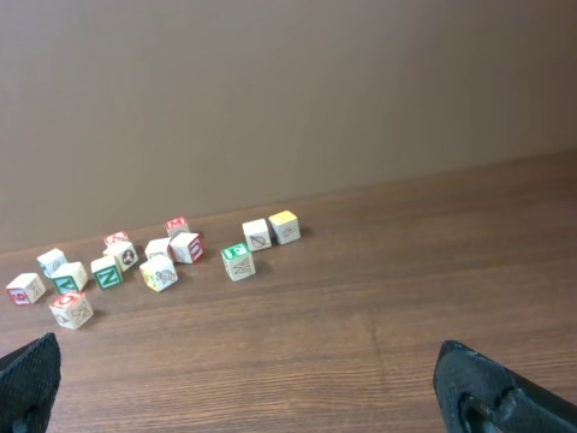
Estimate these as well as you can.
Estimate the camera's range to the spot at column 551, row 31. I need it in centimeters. ~55.3cm
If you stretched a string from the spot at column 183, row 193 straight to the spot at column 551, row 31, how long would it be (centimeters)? ~56.2cm
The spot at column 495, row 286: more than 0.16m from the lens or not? Yes
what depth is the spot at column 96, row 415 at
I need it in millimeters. ~309mm
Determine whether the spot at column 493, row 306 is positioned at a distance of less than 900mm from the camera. Yes
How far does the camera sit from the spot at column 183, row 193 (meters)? ~0.620m
